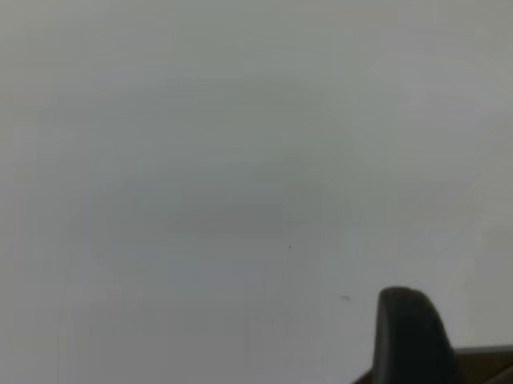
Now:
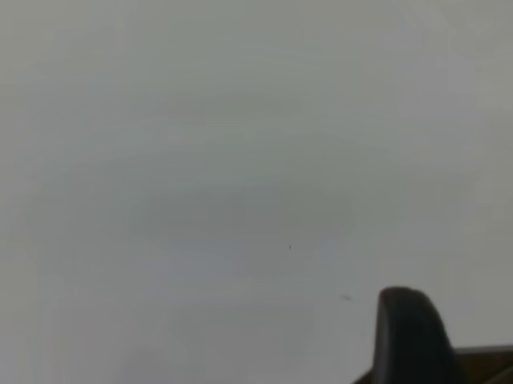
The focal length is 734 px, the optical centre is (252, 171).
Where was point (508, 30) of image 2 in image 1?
[508, 30]
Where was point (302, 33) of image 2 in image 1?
[301, 33]
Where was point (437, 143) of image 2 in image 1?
[437, 143]
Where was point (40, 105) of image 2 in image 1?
[39, 104]
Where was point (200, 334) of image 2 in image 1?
[199, 334]
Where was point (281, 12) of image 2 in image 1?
[281, 12]
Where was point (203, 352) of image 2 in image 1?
[202, 352]
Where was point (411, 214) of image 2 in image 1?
[410, 214]
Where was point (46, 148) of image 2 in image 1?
[45, 148]
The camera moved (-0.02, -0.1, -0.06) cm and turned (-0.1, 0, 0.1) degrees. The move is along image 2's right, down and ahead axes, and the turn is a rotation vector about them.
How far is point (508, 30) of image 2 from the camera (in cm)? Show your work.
Same point in image 1: (508, 30)
Lens distortion: small
Without the rotation = (508, 30) rotated by (0.1, 0, -0.1) degrees = (508, 28)
Shift in y = 28 - 30 = -2 px, too small to triangulate
Depth ≈ 52.8 cm
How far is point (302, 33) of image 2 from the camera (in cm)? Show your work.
Same point in image 1: (301, 33)
Lens distortion: small
Without the rotation = (301, 33) rotated by (0.1, 0, -0.1) degrees = (301, 32)
Shift in x = 301 - 302 = -1 px, too small to triangulate
Depth ≈ 52.7 cm
